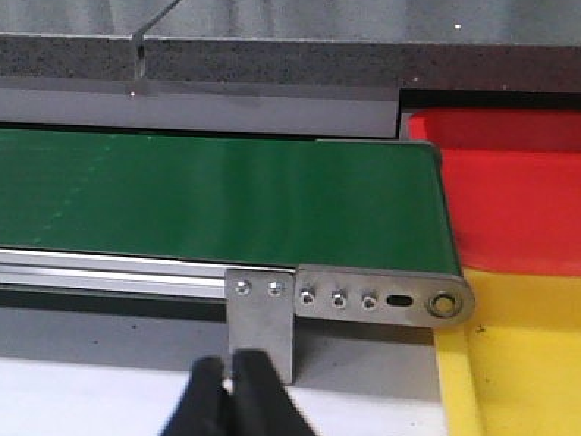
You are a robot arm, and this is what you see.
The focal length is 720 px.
* **sideways move to the yellow tray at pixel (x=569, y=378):** Right 0.168 meters.
* **the yellow tray forward separation from fingertips along the gripper's pointing direction:** 0.216 meters.
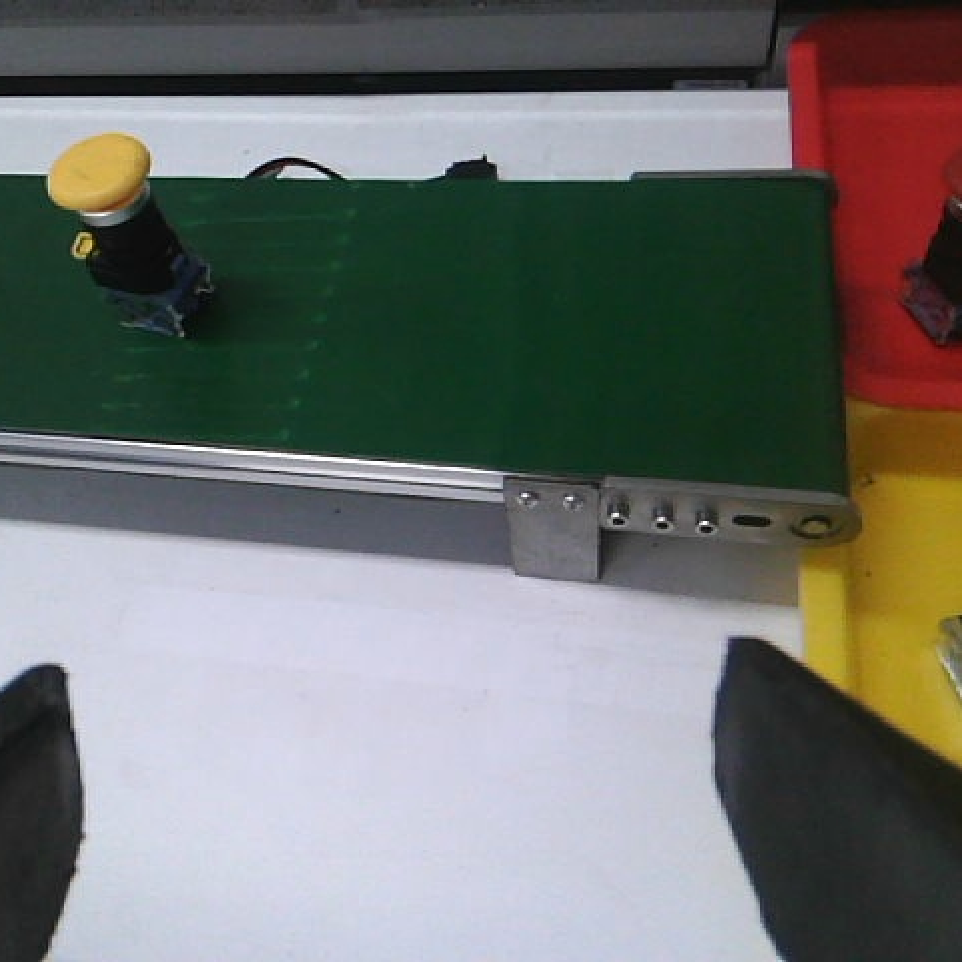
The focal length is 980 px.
* **sideways move to the yellow tray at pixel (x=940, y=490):** Right 0.209 meters.
* **the yellow tray forward separation from fingertips along the gripper's pointing direction:** 0.258 meters.
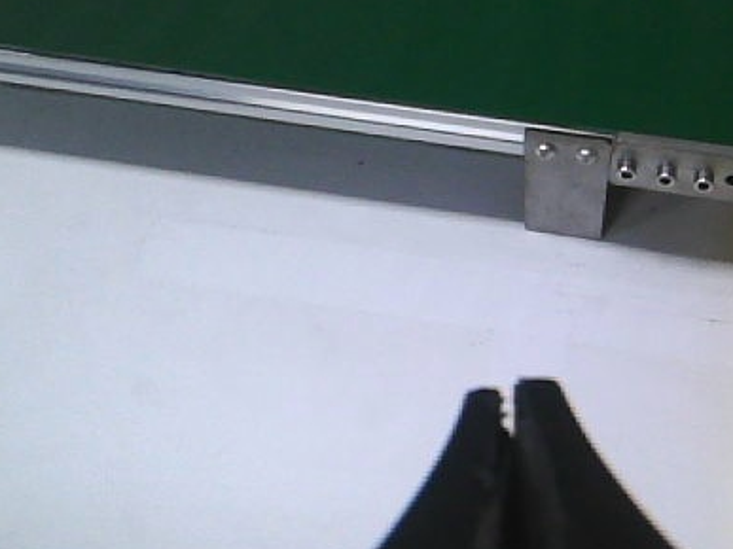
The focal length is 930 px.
* **sideways move to the bare long green belt:** Right 0.040 meters.
* **the bare long green belt forward separation from fingertips along the gripper's pointing direction:** 0.274 meters.
